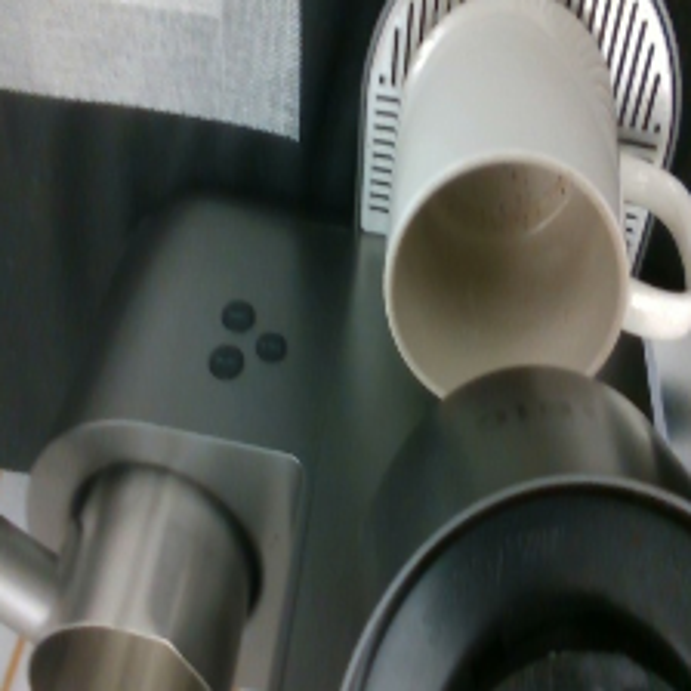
(1) In this picture, how far from the camera is the spot at pixel (94, 248) in inches? No need to be exact. Reply in plain English.
Solution: From the lens, the spot at pixel (94, 248) is about 19 inches away.
(2) How far is the spot at pixel (303, 174) from where the picture was taken in inches? No need to be exact. Reply in plain English.
Solution: The spot at pixel (303, 174) appears at a camera distance of 17 inches.
(3) At what distance from the camera does the spot at pixel (451, 174) appear in inches? No need to be exact. Reply in plain English.
Solution: The spot at pixel (451, 174) appears at a camera distance of 11 inches.
(4) What's the as-the-crow-flies distance from the spot at pixel (41, 242) to the spot at pixel (451, 174) in inches? No need to be exact. Reply in plain English.
Solution: distance from the spot at pixel (41, 242) to the spot at pixel (451, 174) is roughly 12 inches
(5) Tell me the distance between the camera and the spot at pixel (20, 396). In inches, please. No need to be exact. Reply in plain English.
Solution: The spot at pixel (20, 396) sits 22 inches from the camera.
(6) Has the spot at pixel (35, 399) got more than 52 inches of space between it and the camera? (yes/no)
Solution: No
(7) closest to cam between the spot at pixel (41, 242) and the spot at pixel (501, 569)? Reply in plain English.
Solution: Between the spot at pixel (41, 242) and the spot at pixel (501, 569), the one closer to the camera is the spot at pixel (501, 569).
